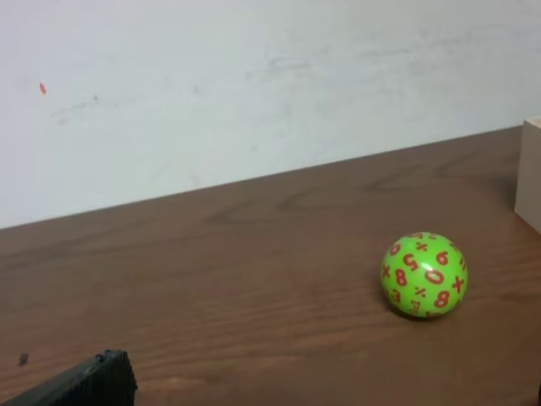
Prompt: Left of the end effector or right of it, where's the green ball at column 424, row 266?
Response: right

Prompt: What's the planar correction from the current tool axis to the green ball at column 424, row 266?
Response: right 7 cm / down 9 cm

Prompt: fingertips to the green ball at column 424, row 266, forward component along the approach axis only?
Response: 19 cm

